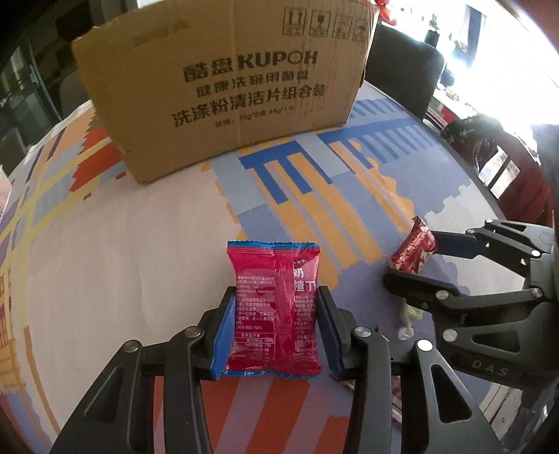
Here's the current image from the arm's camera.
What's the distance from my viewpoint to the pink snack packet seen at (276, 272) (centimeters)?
11.4 centimeters or so.
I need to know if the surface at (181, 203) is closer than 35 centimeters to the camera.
yes
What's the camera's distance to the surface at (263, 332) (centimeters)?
I'd say 10.1 centimeters.
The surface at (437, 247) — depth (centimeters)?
Around 12.8 centimeters.
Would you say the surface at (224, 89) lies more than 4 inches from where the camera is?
yes
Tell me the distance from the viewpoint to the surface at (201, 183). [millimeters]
Its depth is about 173 millimeters.
